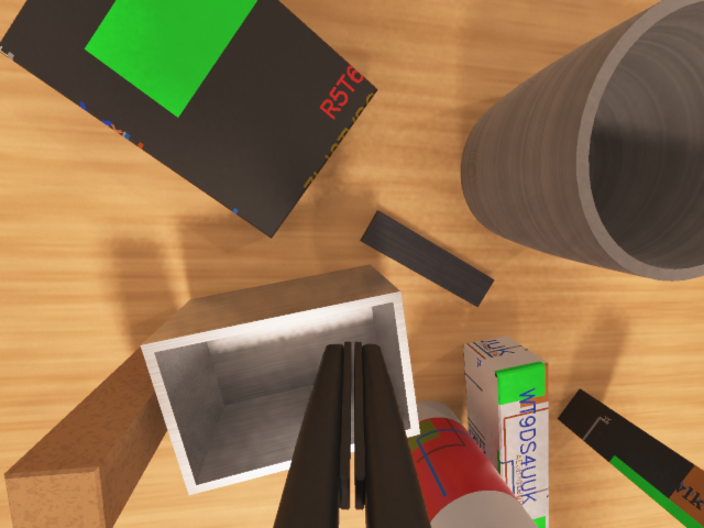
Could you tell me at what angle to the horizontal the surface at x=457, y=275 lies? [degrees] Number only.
0
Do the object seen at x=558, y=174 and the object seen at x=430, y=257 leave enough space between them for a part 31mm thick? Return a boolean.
False
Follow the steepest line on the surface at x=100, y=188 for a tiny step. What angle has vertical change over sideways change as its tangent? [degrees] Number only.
0
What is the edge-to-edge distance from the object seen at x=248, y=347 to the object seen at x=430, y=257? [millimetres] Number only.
8
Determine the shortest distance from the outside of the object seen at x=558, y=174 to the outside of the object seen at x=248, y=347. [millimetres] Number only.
54
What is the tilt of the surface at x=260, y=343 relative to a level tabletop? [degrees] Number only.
0
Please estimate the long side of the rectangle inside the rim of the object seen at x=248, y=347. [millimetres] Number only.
82
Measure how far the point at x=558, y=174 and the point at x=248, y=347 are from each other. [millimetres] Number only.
146
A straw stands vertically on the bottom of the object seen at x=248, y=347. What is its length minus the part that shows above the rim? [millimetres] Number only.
48
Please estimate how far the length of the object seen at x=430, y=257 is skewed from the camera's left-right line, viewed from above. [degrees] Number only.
30
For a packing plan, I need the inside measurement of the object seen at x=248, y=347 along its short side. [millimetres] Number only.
53
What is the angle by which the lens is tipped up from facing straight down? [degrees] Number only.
14
